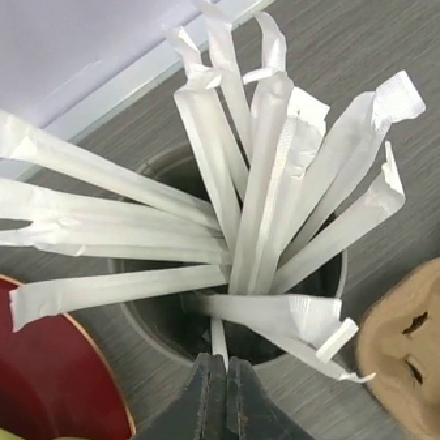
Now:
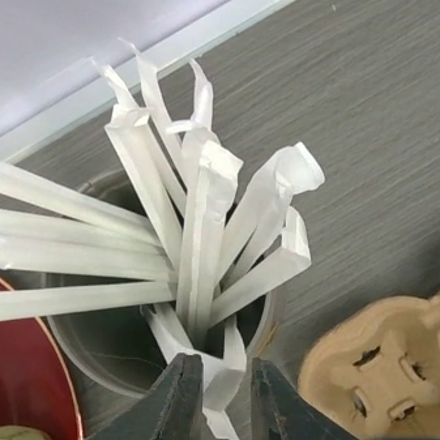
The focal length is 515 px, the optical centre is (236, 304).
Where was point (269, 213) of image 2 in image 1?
[356, 155]
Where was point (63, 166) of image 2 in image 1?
hidden
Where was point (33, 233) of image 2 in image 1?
[101, 216]
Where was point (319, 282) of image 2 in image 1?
[355, 257]
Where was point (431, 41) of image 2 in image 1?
[435, 10]
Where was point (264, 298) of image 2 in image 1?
[339, 257]
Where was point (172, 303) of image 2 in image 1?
[225, 287]
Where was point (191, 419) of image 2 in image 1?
on the gripper
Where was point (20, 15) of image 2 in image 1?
[32, 20]
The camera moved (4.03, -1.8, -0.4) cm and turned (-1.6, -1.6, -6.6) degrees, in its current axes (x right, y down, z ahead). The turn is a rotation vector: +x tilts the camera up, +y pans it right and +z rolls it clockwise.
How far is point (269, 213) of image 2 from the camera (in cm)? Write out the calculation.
In image 1: (356, 155)
Lens distortion: small
With the camera's turn undone = (356, 155) rotated by (1.6, 1.6, 6.6) degrees = (390, 154)
Disparity in x = 390 − 269 = 121 px
Pixels from centre = 390 − 236 = 154 px
Depth = (focal length × move right − pixels from centre × move ahead) / disparity = (515 × 4.03 − 154 × (-0.4)) / 121 = (2075.45 − (-61.6)) / 121 = 2137.05 / 121 = 17.7 cm
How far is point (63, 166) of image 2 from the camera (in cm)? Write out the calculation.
In image 1: hidden, so can't triangulate
Depth by eye ≈ 40.1 cm
